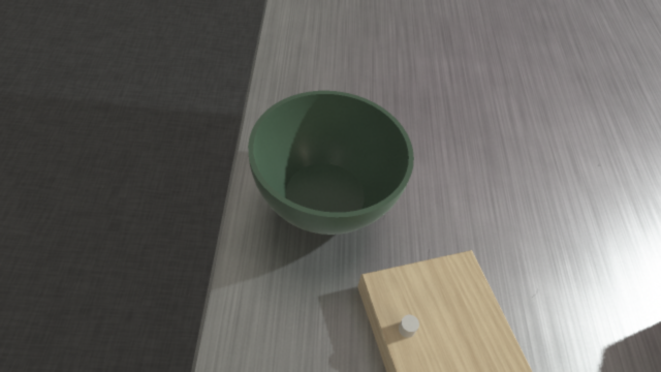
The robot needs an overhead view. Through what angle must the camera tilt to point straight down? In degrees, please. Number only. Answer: 37
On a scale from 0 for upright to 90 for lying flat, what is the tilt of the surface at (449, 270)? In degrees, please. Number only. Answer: 90
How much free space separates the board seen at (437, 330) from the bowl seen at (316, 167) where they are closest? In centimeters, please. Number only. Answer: 2
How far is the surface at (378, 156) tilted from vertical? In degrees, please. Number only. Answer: 28
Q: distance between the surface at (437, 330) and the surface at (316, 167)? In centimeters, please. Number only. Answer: 11
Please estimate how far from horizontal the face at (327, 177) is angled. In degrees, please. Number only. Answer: 0
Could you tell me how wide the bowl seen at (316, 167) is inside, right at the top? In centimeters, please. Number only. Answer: 8
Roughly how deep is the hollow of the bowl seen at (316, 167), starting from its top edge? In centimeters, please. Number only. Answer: 4
